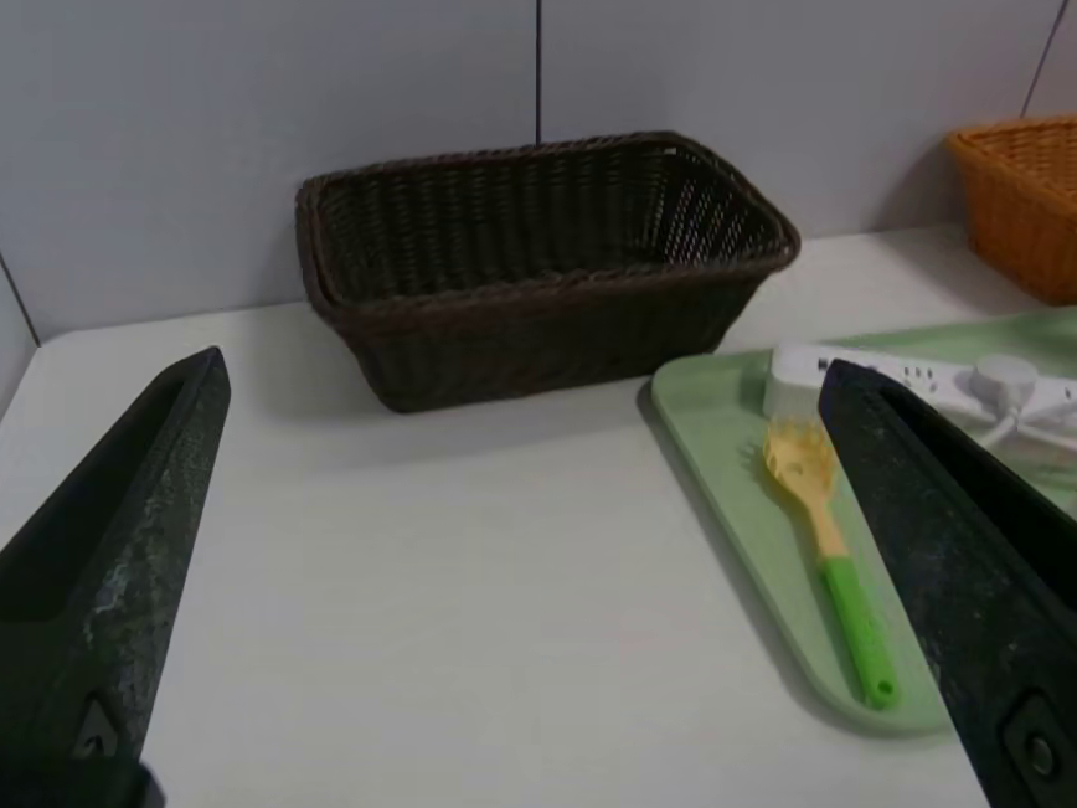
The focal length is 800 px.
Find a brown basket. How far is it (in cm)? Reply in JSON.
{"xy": [491, 262], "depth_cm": 61.3}
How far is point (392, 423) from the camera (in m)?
0.507
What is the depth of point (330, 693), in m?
0.366
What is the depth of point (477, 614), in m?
0.394
